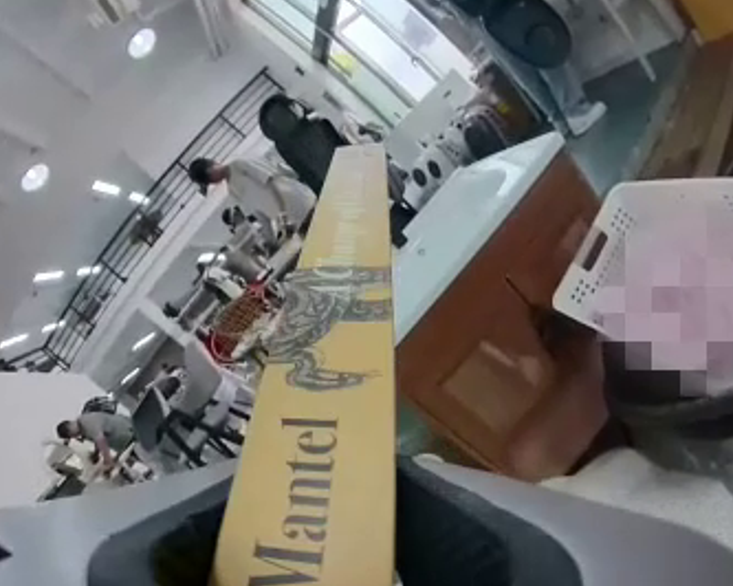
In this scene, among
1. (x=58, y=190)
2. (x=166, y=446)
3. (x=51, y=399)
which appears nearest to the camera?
(x=166, y=446)

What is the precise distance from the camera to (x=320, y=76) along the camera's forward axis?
17.538ft

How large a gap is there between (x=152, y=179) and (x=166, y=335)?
3.044 m

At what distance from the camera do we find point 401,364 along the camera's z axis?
58.3 centimetres

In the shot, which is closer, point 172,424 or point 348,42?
point 172,424

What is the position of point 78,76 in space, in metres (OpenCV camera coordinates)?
(-4.344, -3.389, 3.468)

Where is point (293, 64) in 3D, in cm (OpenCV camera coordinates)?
(-125.3, -417.5, 527.1)

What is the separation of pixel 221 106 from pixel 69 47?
2847 millimetres

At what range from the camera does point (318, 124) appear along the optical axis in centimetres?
134.7

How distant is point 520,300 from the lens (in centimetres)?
62.3

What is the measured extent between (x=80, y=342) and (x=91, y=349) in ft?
1.056

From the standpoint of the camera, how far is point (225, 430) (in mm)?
1474

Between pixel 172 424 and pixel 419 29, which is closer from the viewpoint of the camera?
pixel 172 424

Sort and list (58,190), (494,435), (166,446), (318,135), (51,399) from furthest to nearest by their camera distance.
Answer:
(58,190), (51,399), (166,446), (318,135), (494,435)

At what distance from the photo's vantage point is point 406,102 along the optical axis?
4.810m

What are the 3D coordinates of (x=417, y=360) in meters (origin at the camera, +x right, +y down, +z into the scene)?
(0.092, 0.120, 0.590)

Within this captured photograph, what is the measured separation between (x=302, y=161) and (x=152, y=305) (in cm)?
578.2

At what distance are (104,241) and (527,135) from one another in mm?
6964

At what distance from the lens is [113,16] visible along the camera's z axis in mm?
3102

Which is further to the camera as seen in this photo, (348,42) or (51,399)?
(348,42)

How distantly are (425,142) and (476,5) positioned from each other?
203.9 centimetres

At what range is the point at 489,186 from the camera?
71.6 centimetres

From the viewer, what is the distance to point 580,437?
29.32 inches
